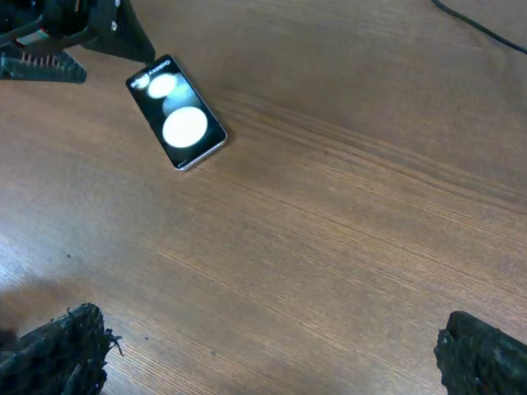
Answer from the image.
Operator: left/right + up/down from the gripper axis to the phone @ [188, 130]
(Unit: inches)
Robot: Left: 4.3 inches, down: 1.3 inches
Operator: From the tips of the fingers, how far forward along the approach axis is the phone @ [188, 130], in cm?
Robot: 34.7 centimeters
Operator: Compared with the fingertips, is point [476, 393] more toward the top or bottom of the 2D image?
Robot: Bottom
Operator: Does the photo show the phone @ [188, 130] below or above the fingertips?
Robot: Above
